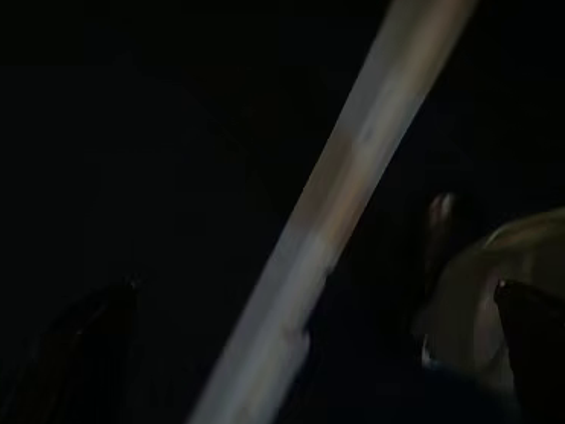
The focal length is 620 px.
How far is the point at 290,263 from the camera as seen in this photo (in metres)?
0.668

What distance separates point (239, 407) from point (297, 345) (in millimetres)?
97

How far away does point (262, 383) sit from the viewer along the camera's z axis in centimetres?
68.5

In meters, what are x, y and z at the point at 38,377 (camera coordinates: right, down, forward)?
(-0.030, 0.021, 0.077)

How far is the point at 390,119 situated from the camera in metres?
0.629

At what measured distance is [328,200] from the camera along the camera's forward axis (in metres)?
0.658

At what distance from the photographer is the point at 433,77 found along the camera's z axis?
0.614 metres

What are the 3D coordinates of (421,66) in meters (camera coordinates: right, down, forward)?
(0.135, -0.142, 0.612)

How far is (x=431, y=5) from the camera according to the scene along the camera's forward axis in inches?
23.31

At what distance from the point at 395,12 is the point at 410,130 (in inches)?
4.44

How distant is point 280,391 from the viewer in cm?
68.7

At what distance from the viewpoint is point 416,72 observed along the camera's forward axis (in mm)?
616

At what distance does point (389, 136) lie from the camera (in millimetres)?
634

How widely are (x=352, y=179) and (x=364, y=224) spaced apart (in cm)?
4.9

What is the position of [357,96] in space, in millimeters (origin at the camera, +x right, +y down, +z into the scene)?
(73, -113, 618)
